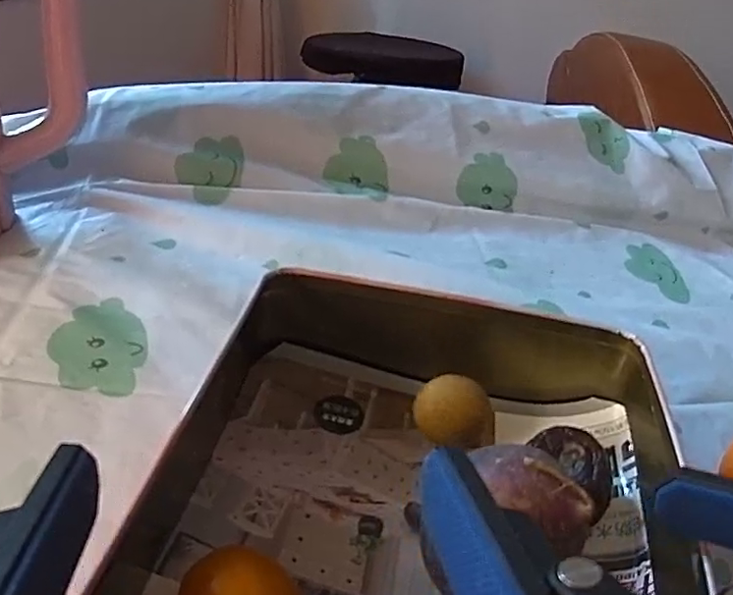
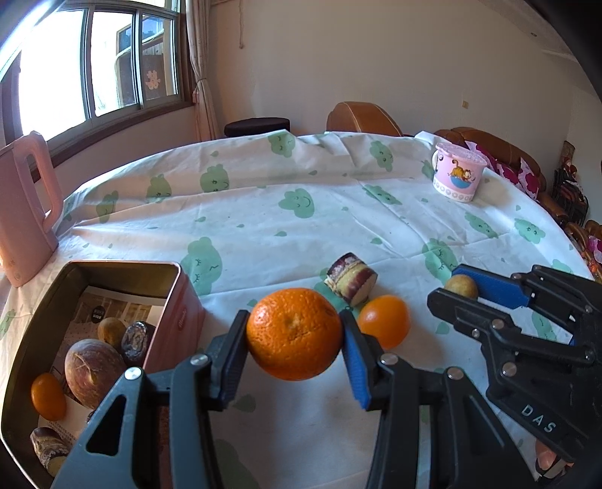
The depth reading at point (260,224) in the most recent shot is 10.0 in.
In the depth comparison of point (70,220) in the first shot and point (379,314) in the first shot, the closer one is point (379,314) in the first shot.
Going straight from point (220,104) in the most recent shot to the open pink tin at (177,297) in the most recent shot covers 100.9 in.
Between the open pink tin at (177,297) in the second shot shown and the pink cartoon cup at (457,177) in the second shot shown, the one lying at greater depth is the pink cartoon cup.
